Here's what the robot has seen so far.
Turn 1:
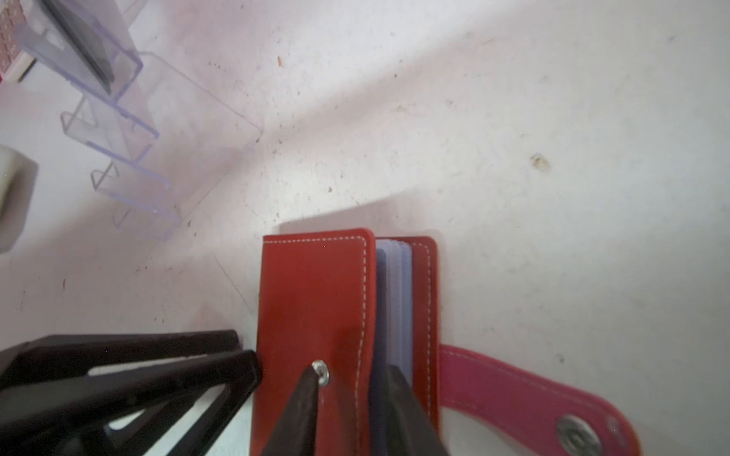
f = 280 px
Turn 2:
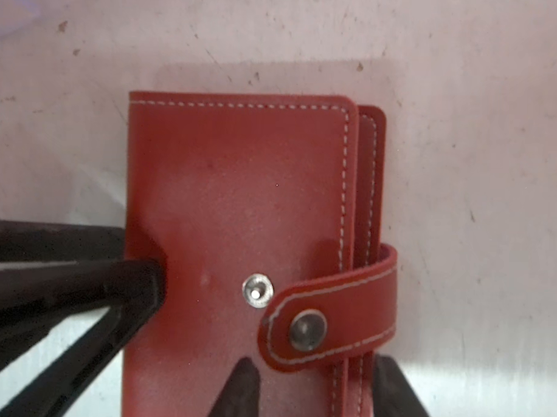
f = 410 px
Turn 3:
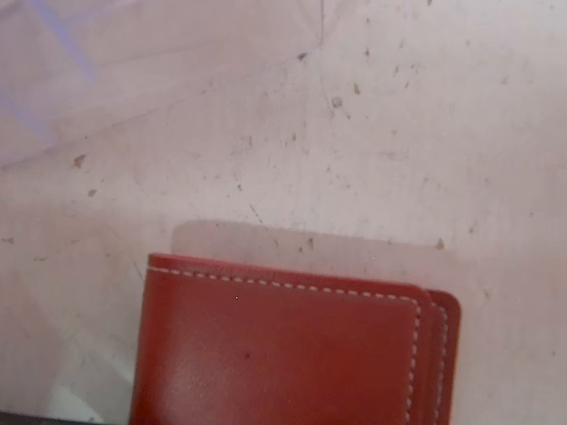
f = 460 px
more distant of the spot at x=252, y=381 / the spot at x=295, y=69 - the spot at x=295, y=69
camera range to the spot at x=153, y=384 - 11.0 cm
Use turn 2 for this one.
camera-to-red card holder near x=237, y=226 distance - 12.2 cm
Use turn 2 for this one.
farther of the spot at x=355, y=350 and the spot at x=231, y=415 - the spot at x=355, y=350
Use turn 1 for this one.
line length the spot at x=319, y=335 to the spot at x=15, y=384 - 10.9 cm
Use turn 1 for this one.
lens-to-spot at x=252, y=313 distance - 15.1 cm
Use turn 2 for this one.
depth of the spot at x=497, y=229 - 12.7 cm
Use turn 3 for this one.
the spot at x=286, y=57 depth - 13.0 cm
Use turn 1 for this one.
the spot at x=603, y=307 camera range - 10.3 cm
